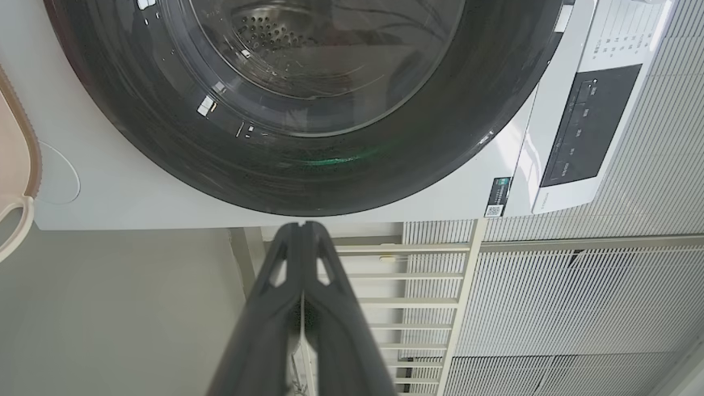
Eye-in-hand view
1. whats closer to the camera the surface at [580, 268] or the surface at [466, 381]
Use a full sentence.
For the surface at [580, 268] versus the surface at [466, 381], closer to the camera is the surface at [580, 268].
2. I need the actual distance from the surface at [74, 84] to the surface at [466, 381], not the on-screen one. Use meters. Use a full sentence.
The surface at [74, 84] and the surface at [466, 381] sit about 2.36m from each other.
3. depth from camera for the surface at [238, 190]
Use meters. Use a full sentence.
The photo places the surface at [238, 190] at a depth of 0.47m.
4. Camera-to-surface at [596, 268] range in meters? Use a full sentence.
The estimated depth of the surface at [596, 268] from the camera is 1.83m.
